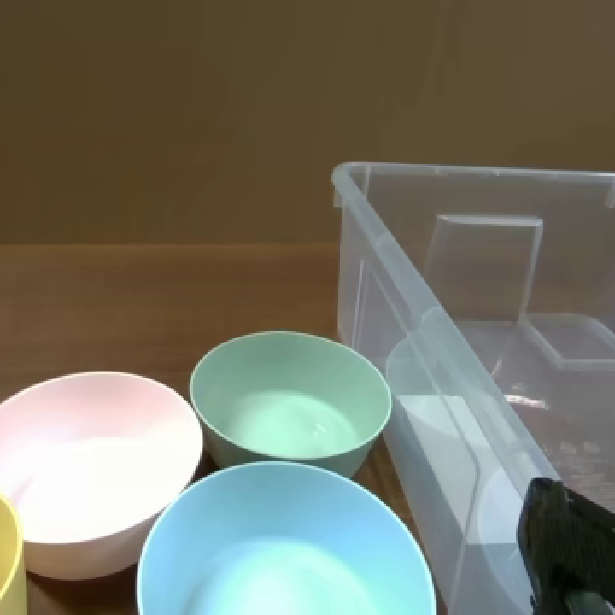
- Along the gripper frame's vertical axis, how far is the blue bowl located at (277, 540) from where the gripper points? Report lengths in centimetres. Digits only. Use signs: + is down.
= +15.5
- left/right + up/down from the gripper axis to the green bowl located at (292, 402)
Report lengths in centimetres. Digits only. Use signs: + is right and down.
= +2.4, +15.4
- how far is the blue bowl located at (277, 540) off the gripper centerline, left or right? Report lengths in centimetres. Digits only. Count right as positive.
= +1.0
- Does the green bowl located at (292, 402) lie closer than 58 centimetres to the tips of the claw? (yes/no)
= yes
